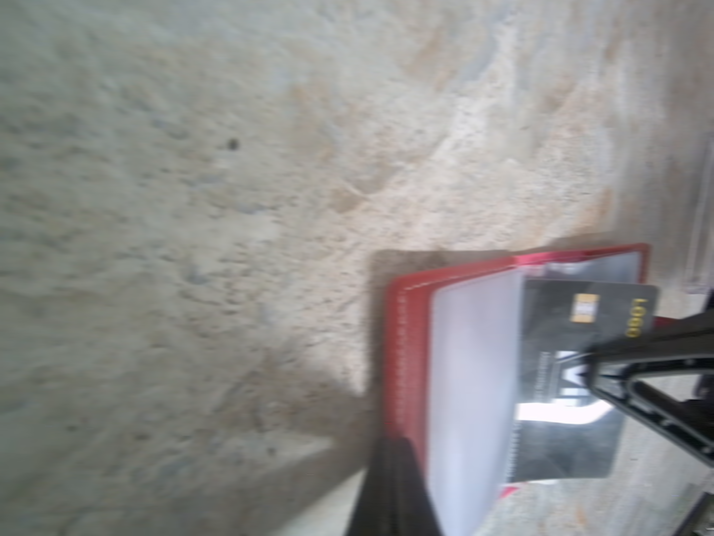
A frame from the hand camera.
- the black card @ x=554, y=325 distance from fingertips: 81 mm.
